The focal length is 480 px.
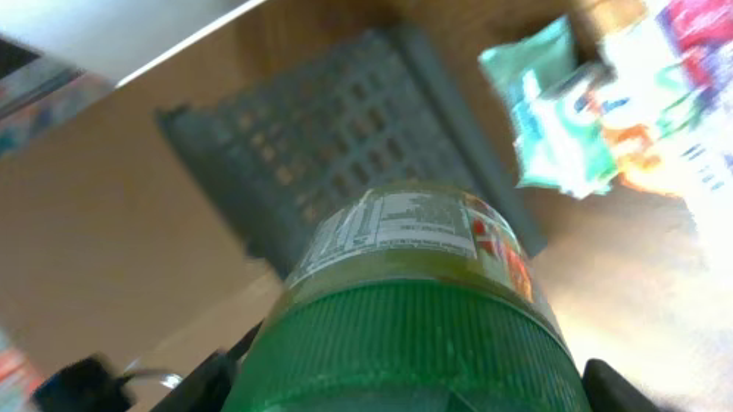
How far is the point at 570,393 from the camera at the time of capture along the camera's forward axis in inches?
2.83

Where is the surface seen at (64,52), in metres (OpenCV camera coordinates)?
(-0.390, -0.199, 0.647)

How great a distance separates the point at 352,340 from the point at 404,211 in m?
0.039

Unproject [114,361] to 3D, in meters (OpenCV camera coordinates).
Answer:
(-0.436, 0.270, 0.855)

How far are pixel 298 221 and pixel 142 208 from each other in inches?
18.95

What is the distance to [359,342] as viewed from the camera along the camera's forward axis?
0.229ft

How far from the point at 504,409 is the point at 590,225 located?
42.1cm

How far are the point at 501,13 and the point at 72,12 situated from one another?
49.4cm

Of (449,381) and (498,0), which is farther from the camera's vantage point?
(498,0)

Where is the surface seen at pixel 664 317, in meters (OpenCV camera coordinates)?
(0.273, 0.102, 0.415)

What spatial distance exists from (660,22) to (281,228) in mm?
367

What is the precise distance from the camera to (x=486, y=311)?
76 millimetres

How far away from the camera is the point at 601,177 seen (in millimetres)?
311

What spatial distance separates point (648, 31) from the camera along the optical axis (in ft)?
0.642

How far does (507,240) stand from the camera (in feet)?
0.349

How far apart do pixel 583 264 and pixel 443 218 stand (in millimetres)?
458

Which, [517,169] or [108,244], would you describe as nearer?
[517,169]

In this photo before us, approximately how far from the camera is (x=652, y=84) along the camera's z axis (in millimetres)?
210

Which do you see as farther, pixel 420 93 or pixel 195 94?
pixel 195 94

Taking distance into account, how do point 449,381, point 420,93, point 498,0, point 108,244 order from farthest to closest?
point 108,244 > point 420,93 > point 498,0 > point 449,381

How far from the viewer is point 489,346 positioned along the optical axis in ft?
0.229

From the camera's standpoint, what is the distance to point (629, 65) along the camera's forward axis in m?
0.212

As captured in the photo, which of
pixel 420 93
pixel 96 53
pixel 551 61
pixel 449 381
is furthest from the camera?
pixel 96 53
